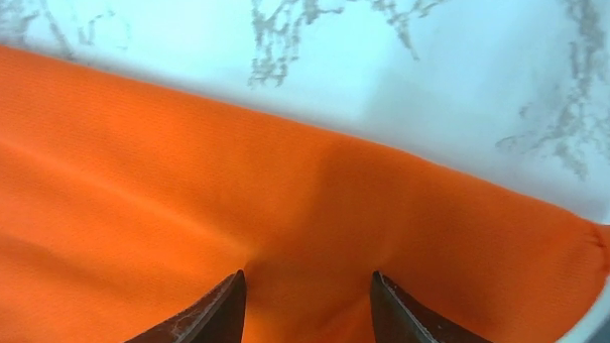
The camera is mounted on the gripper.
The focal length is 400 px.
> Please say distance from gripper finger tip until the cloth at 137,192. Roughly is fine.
7 centimetres.
